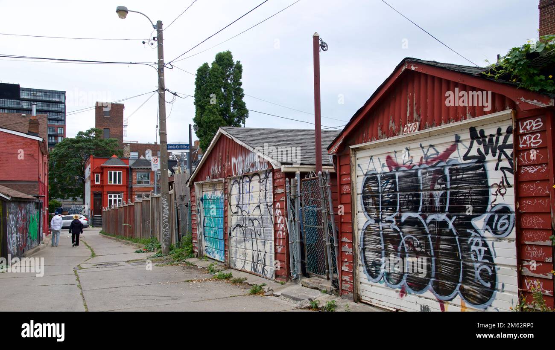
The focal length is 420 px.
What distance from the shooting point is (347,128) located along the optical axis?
749 centimetres

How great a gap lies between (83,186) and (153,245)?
165 feet

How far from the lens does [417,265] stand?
6.20 meters

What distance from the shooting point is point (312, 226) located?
8789 millimetres

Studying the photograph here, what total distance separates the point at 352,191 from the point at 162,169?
396 inches

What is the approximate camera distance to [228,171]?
12.4 meters

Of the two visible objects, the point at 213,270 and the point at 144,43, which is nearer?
the point at 213,270

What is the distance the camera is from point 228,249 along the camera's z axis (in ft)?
40.2

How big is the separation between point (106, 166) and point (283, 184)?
48414 millimetres

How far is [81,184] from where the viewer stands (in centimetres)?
6147

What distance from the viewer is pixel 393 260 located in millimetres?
6656

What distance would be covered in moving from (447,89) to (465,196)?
58.8 inches

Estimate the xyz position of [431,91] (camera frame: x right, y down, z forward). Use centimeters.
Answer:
(221, -120, 604)

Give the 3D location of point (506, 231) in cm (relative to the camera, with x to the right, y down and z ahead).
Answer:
(269, 66, 495)

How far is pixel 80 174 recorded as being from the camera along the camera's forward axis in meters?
60.1

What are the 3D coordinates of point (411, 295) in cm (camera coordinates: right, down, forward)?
(201, 181, 631)

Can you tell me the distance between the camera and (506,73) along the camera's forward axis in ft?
16.0

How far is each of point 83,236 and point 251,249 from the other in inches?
1035
